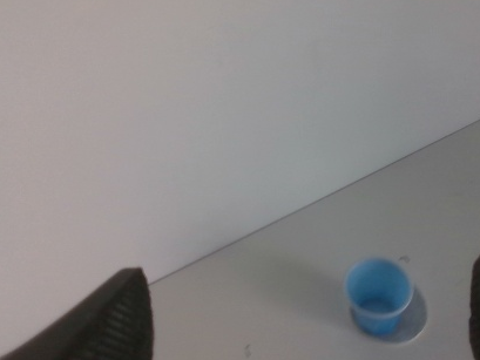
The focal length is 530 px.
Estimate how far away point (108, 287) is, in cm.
10.5
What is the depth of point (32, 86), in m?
0.432
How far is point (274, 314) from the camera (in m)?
0.658
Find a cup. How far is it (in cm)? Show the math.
Pixel: (377, 282)
Edges: (370, 259), (391, 332)
Apparent size = √((391 − 370)² + (332 − 259)²) = 76 px
True size ≈ 8.5 cm
Depth = focal length × true size / apparent size = 530 × 8.5 / 76 = 59.3 cm
